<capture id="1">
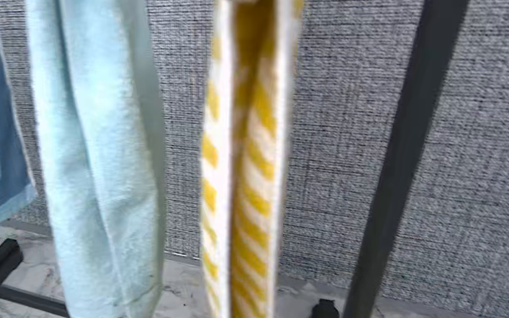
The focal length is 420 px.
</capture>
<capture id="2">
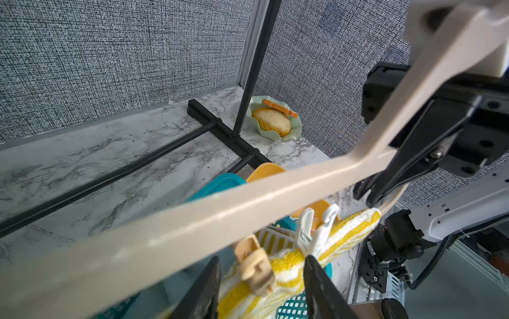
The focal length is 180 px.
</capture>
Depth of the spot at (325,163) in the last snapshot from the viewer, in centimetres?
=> I'd say 7.7 centimetres.
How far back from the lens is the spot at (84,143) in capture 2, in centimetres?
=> Roughly 38.9 centimetres.
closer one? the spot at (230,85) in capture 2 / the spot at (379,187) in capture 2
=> The spot at (379,187) in capture 2 sits closer.
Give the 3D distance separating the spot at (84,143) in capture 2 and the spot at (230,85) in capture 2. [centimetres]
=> My estimate is 52.7 centimetres.
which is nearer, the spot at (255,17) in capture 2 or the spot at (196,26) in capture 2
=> The nearer one is the spot at (196,26) in capture 2.
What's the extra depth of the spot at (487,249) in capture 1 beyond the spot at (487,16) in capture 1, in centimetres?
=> My estimate is 11.6 centimetres.
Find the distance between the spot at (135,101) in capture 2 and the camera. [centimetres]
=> Approximately 50.7 centimetres.
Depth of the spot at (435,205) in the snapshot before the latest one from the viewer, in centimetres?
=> Looks like 66.1 centimetres.
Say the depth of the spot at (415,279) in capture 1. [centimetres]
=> It's about 70.8 centimetres away.
